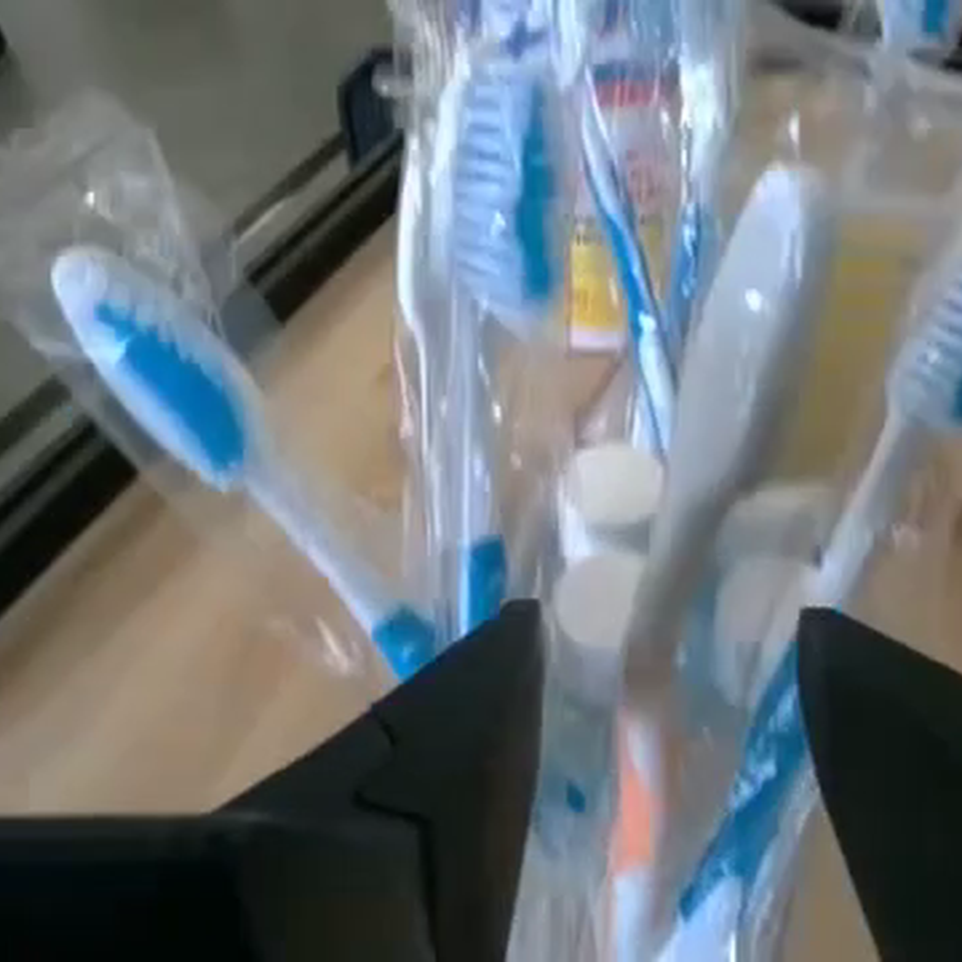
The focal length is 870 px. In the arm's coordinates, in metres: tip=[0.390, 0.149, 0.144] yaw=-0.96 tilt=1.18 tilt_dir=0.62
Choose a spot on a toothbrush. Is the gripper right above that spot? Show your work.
Toothbrush: at (172, 372)
Spot straight below the gripper: (659, 800)
Error right in the picture ≈ -0.062 m
Error up in the picture ≈ 0.020 m
Picture right, in the arm's axes = (cos(yaw), sin(yaw)) = (cos(-0.96), sin(-0.96)) = (0.574, -0.819)
Picture up, in the arm's axes = (-sin(yaw), cos(yaw)) = (0.819, 0.574)
Move = error right × picture right + error up × picture up = -0.062 × (0.574, -0.819) + 0.020 × (0.819, 0.574) = (-0.019, 0.062) m
Target = tip + move = (0.390, 0.149) + (-0.019, 0.062) = (0.371, 0.211) m
Distance to move = √((-0.019)² + 0.062²) = 0.065 m
Lined up (within 0.02 m)? 0.065 ≥ 0.02, so no
